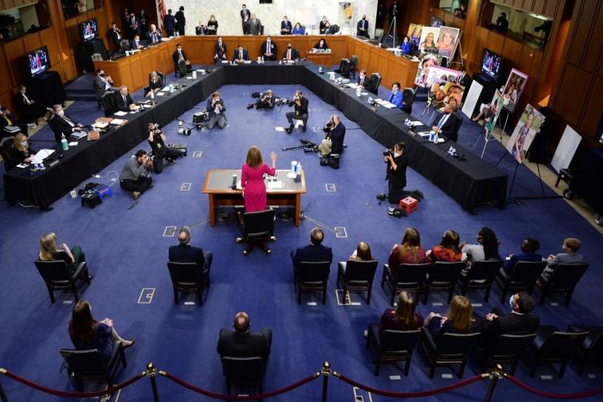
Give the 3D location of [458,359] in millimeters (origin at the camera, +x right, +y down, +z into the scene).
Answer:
(1855, 1880, 5567)

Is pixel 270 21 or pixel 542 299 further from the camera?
pixel 270 21

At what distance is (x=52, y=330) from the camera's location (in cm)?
606

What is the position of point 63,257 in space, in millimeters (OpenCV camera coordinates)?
(-3429, 813, 6188)

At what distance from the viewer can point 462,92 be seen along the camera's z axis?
14232mm

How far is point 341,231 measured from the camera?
8.43 meters

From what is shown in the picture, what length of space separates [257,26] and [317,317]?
14661mm

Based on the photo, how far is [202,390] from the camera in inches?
181

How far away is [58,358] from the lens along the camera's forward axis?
5.66 meters

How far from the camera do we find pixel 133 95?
14.7 meters

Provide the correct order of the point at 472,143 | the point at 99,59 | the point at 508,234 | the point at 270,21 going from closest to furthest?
the point at 508,234
the point at 472,143
the point at 99,59
the point at 270,21

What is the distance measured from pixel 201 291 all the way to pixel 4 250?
3.93 meters

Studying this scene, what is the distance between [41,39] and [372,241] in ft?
41.2

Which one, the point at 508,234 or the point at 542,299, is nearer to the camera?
the point at 542,299

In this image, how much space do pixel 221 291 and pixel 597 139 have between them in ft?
27.1

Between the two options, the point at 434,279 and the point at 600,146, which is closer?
the point at 434,279

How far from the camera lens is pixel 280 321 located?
21.0 ft

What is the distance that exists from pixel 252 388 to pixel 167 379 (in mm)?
1066

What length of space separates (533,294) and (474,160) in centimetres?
323

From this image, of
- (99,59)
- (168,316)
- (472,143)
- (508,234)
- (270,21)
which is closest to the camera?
(168,316)

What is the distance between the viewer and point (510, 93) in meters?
12.1

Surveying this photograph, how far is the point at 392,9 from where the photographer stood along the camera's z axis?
21155 mm

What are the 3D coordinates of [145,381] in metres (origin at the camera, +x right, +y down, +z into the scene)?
(-1.93, 2.21, 5.45)
